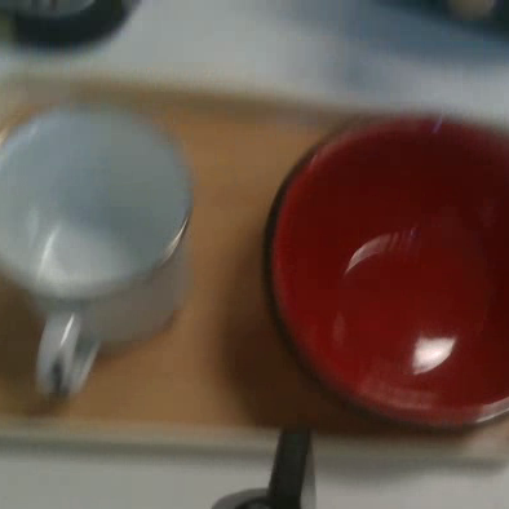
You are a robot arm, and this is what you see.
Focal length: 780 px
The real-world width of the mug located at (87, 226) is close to 79 millimetres.
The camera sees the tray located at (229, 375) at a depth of 386 millimetres.
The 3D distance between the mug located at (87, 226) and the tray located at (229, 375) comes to 97 millimetres.
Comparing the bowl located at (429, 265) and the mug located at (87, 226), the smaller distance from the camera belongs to the mug.
